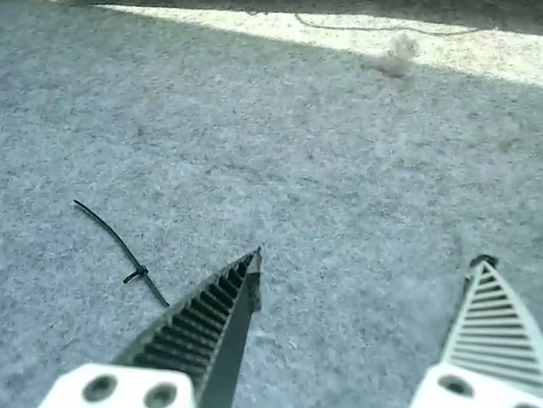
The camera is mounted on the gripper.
Q1. Any idea how far pixel (165, 262) is from pixel (348, 296) in m? Just the number.
A1. 0.105

Q2. Camera distance of pixel (533, 308) in m? Just the number.
A2. 0.185

Q3. Checking: how far is pixel (165, 262) from my camera right now in m? Just the number.
A3. 0.223

Q4. How far does pixel (75, 320) lie from the point of view of this shot in m? Just the number.
A4. 0.210

